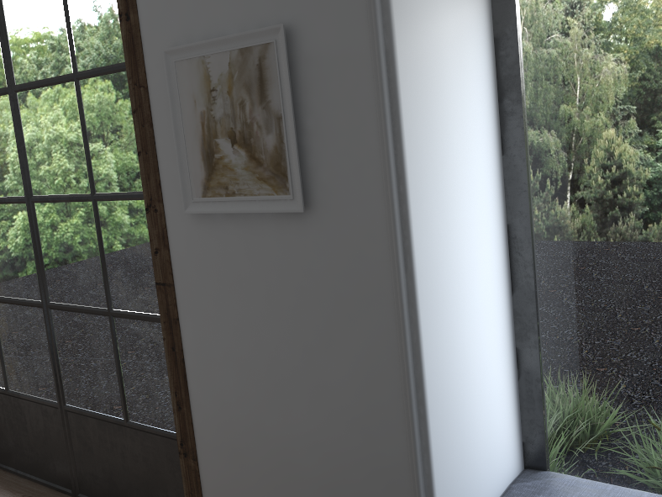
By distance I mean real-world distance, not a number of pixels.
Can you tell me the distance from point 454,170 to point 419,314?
1.32 feet

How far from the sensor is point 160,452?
270 cm

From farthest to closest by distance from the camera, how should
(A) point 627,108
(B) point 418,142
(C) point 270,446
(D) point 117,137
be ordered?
(D) point 117,137
(C) point 270,446
(A) point 627,108
(B) point 418,142

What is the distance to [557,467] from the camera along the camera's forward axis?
2.34 m

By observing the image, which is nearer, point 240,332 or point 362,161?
point 362,161

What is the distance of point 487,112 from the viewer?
2.12m

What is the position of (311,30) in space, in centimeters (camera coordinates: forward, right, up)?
(179, -5, 53)

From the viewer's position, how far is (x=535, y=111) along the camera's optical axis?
2139 millimetres

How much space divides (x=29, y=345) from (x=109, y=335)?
559 millimetres

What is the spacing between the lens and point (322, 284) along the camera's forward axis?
76.2 inches

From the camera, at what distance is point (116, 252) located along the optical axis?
261cm

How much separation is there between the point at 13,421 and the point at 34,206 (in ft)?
3.49

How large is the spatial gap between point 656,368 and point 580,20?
3.15ft

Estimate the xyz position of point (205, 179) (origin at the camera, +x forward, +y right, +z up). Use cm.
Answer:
(206, -35, 19)

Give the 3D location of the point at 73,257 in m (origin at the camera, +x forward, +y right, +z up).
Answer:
(2.76, -0.98, -0.04)

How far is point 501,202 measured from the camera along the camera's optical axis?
2.21m

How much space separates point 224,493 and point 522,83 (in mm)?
1513

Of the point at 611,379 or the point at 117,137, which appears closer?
the point at 611,379

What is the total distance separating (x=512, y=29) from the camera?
2115 millimetres

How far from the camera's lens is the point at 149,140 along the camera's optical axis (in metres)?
2.18

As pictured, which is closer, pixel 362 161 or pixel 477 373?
pixel 362 161

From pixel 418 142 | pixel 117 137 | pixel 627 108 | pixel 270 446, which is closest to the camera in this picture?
pixel 418 142

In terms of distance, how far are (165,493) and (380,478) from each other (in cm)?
110
